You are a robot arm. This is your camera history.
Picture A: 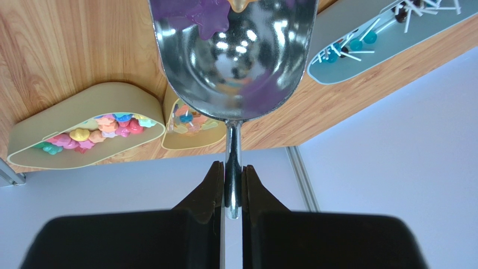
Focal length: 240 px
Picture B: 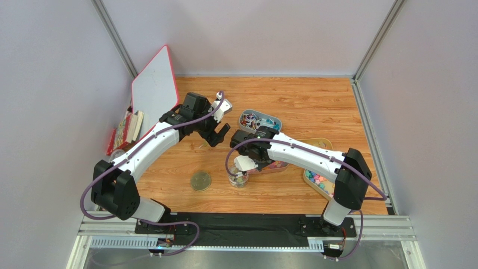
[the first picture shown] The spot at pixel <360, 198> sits twenty-six inches from the camera.
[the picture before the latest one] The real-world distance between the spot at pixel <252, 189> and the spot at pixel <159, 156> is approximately nineteen inches.
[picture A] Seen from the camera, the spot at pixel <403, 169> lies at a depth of twenty-two inches.
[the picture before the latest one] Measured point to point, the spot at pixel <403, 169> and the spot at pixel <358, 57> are fifteen inches apart.
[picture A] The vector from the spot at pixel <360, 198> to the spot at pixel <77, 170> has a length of twenty-eight inches.
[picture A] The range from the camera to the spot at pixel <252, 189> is four inches.
